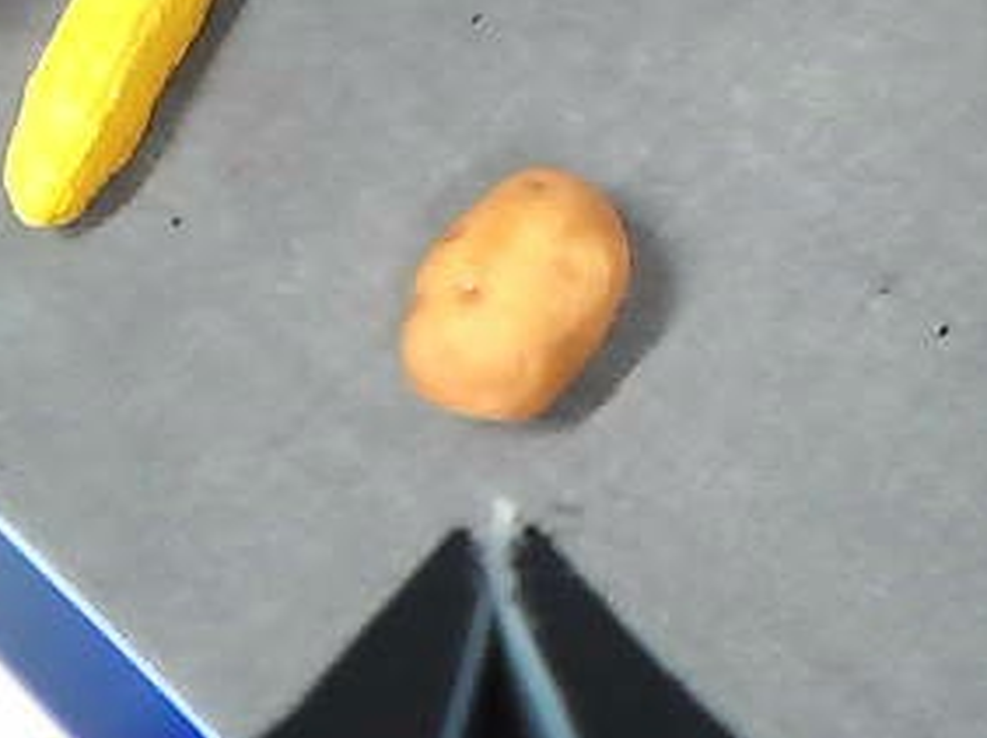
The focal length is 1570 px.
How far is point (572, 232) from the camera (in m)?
0.500
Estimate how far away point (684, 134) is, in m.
0.570
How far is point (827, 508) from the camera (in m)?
0.497
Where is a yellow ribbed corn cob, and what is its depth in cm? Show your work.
Location: (141, 1)
Opposite edges: (47, 42), (155, 99)
Apparent span = sqrt((155 - 47)^2 + (99 - 42)^2) = 122 px
Actual span ≈ 4.3 cm
Depth = focal length * actual span / apparent span = 1570 * 4.3 / 122 = 55.3 cm
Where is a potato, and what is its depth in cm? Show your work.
Location: (523, 285)
Opposite edges: (442, 405), (588, 187)
Apparent span = sqrt((588 - 442)^2 + (405 - 187)^2) = 262 px
Actual span ≈ 8.5 cm
Depth = focal length * actual span / apparent span = 1570 * 8.5 / 262 = 50.9 cm
